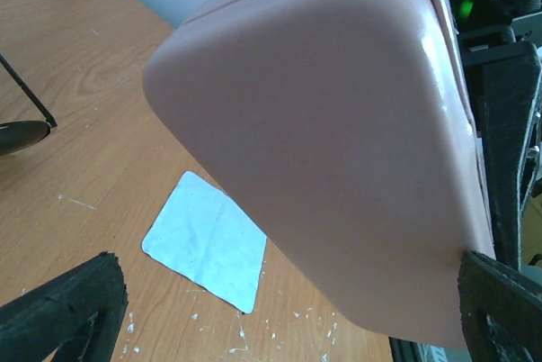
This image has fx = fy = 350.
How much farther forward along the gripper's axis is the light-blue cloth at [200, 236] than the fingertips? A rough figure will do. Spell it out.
Nine inches
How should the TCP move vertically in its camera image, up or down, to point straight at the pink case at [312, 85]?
Up
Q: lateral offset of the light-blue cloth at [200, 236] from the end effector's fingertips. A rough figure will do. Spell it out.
Left by four inches
